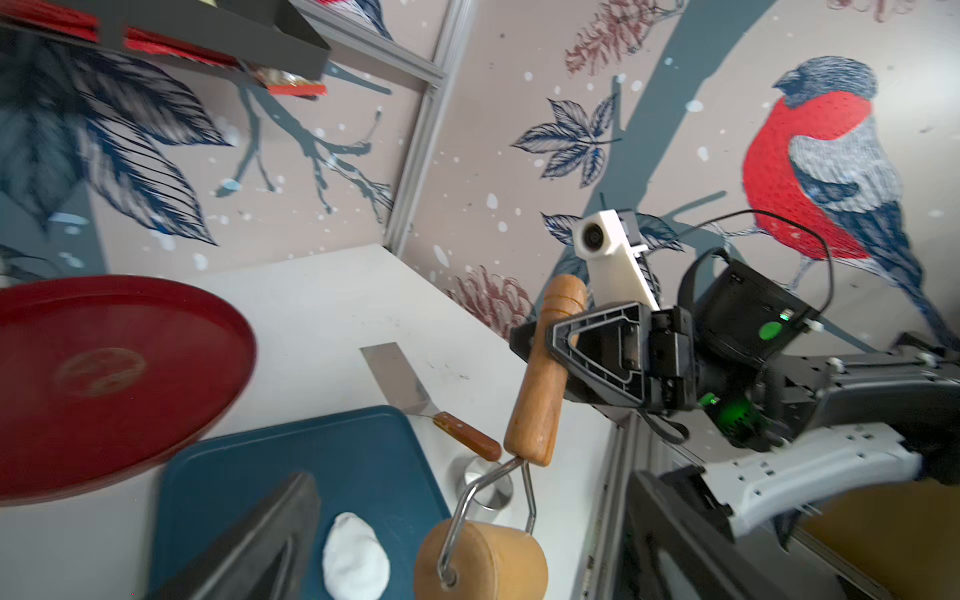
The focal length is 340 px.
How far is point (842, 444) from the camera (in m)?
0.377
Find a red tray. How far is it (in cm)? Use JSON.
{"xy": [128, 357], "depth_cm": 41.4}
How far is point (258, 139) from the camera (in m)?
0.569
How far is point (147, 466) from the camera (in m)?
0.331
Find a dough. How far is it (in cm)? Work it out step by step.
Location: (355, 557)
Edges: (322, 556), (386, 556)
Size in the image = 386 − 322 = 64 px
True size ≈ 6.1 cm
Depth = focal length × true size / size in the image = 340 × 6.1 / 64 = 32.4 cm
